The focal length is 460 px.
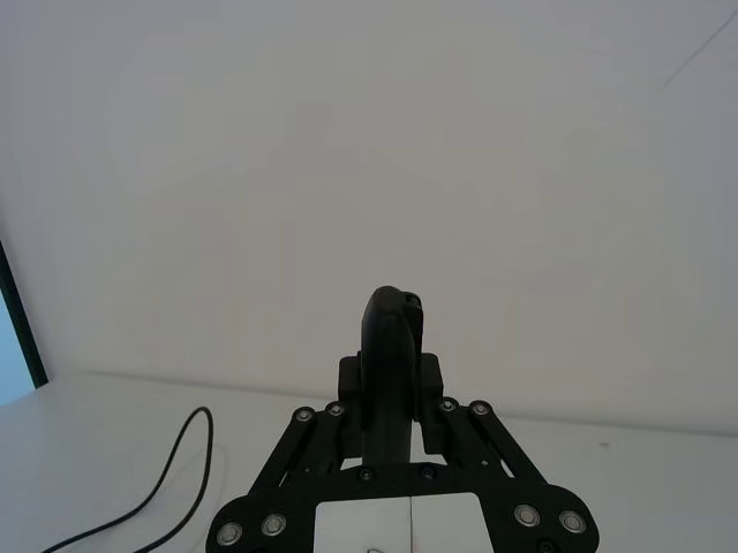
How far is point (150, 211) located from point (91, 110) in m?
0.148

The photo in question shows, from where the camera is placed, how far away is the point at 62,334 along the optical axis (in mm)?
751

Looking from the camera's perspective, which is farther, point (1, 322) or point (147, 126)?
point (1, 322)

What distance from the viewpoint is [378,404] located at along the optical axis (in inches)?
6.14

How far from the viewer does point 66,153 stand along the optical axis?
0.624m

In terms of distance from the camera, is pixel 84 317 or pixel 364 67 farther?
pixel 84 317

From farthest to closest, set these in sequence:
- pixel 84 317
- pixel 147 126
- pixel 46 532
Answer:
1. pixel 84 317
2. pixel 147 126
3. pixel 46 532

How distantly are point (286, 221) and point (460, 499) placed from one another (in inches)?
19.60

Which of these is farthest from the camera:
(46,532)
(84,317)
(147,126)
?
(84,317)

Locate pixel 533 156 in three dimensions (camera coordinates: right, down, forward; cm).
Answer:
(16.9, -12.5, 47.0)

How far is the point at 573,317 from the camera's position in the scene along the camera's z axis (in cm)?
51.6

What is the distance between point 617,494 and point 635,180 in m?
0.309

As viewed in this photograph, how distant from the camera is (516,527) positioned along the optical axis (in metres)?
0.096

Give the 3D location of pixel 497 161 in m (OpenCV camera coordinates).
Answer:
(0.134, -0.122, 0.481)

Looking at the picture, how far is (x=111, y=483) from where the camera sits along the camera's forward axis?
49.5cm

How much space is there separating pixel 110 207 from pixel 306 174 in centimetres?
30.6

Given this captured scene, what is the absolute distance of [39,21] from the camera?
56.5cm

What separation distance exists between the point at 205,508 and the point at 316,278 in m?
0.284

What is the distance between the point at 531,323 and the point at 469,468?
440 mm

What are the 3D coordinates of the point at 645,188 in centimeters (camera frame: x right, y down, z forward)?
(27.7, -8.9, 45.4)

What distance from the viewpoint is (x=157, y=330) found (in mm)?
689

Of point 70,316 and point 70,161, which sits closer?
point 70,161

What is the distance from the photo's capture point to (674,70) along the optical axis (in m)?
0.415
